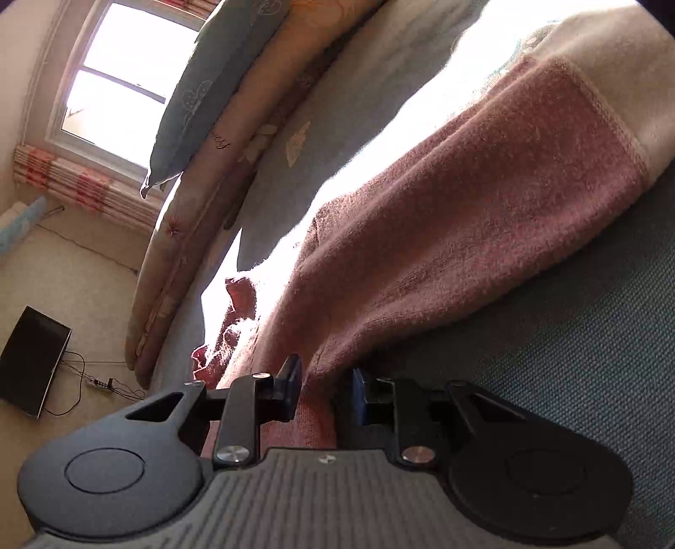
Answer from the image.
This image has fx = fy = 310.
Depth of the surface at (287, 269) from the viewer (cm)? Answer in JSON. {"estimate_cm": 26.9}
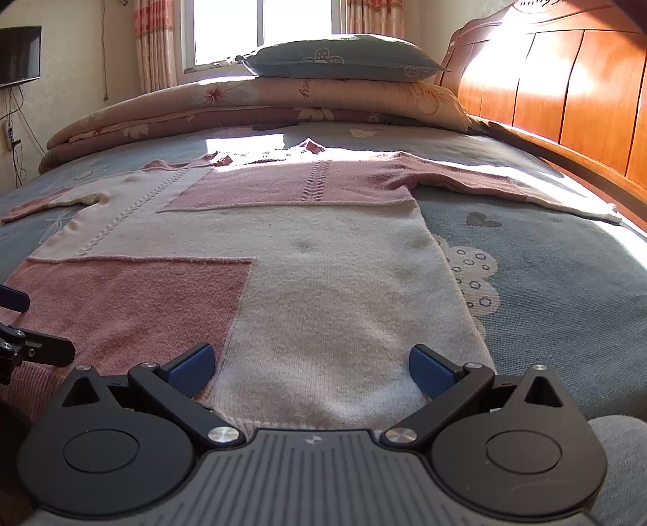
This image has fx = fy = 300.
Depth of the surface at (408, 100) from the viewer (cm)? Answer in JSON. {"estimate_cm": 87.6}
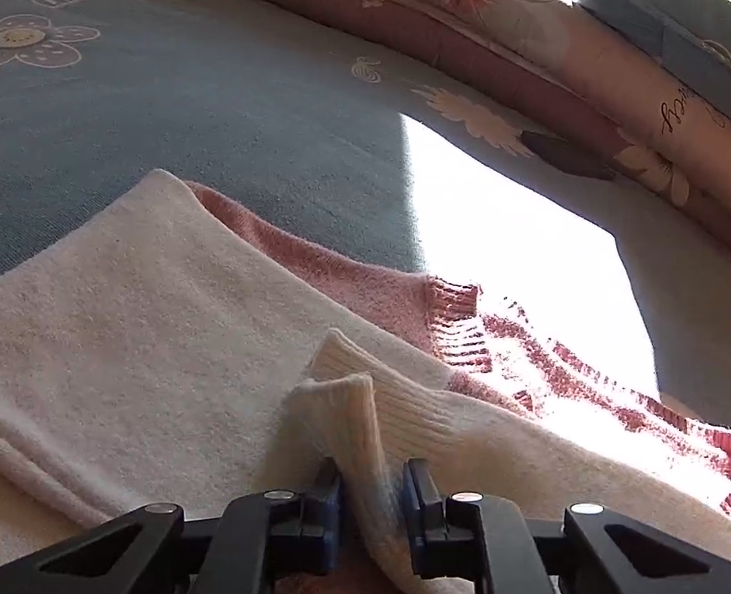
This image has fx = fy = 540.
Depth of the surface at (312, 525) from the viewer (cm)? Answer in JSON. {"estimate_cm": 9.2}
